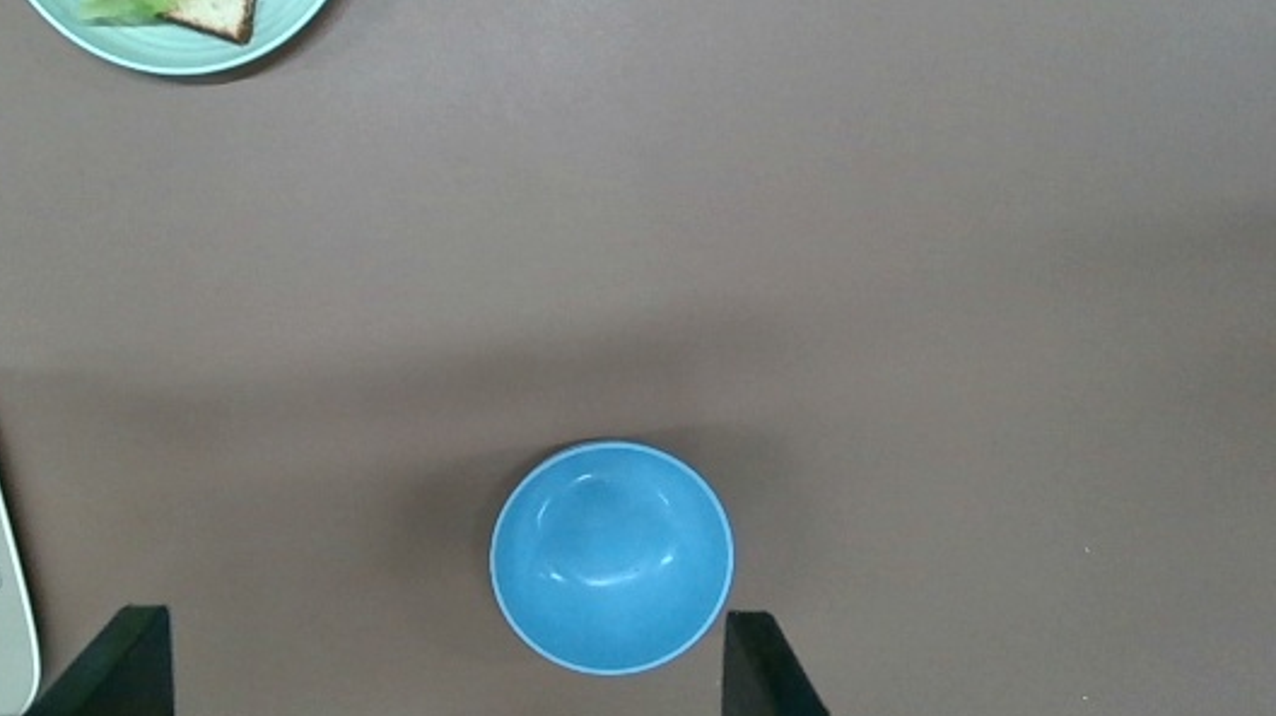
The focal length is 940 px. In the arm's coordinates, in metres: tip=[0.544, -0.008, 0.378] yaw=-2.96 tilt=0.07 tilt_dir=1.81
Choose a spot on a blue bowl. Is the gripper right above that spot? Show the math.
Blue bowl: at (613, 546)
Where the gripper would land: (491, 283)
Error right in the picture ~ 0.069 m
Error up in the picture ~ -0.160 m
Picture right, in the arm's axes = (cos(yaw), sin(yaw)) = (cos(-2.96), sin(-2.96)) = (-0.984, -0.181)
Picture up, in the arm's axes = (-sin(yaw), cos(yaw)) = (0.181, -0.984)
Move = error right * picture right + error up * picture up = 0.069 * (-0.984, -0.181) + (-0.160) * (0.181, -0.984) = (-0.097, 0.145) m
Goal = tip + move = (0.544, -0.008) + (-0.097, 0.145) = (0.447, 0.137) m
Length of the move = sqrt((-0.097)**2 + 0.145**2) = 0.174 m
Lined up (within 0.02 m)? 0.174 >= 0.02, so no
